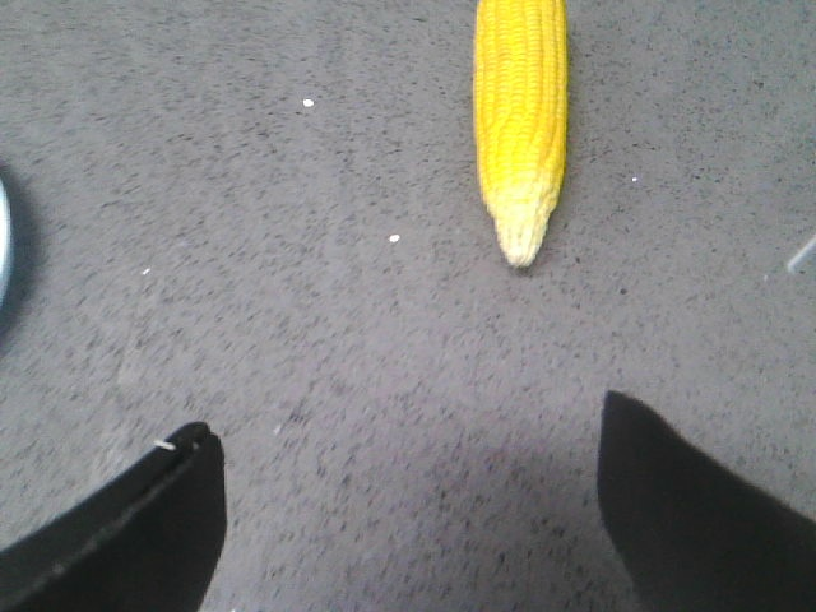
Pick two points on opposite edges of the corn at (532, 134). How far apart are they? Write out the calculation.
Physical size ≈ 4.5 cm
Opposite edges: (474, 134), (566, 134)
Size in the image = 566 − 474 = 92 px
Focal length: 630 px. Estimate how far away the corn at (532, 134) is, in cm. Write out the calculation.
Distance = focal length × physical size / size in the image = 630 × 4.5 / 92 = 30.8 cm
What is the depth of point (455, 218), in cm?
33.2
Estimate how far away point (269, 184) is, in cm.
34.0
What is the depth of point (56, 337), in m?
0.296
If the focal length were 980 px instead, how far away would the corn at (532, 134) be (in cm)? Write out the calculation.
Distance = focal length × physical size / size in the image = 980 × 4.5 / 92 = 47.9 cm
